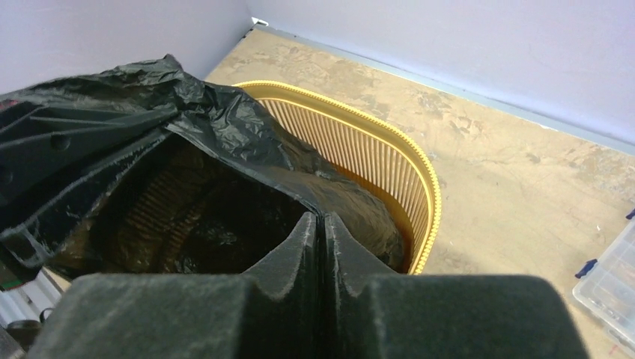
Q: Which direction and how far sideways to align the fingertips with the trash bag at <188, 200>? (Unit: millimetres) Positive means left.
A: 123
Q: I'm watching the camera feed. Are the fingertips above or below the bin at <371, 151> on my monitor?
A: below
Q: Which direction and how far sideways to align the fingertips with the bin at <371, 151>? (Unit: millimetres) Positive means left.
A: -46
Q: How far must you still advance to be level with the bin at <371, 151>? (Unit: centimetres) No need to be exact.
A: 14
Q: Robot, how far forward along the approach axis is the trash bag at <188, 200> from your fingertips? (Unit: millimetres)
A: 113
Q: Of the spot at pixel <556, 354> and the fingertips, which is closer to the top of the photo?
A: the fingertips
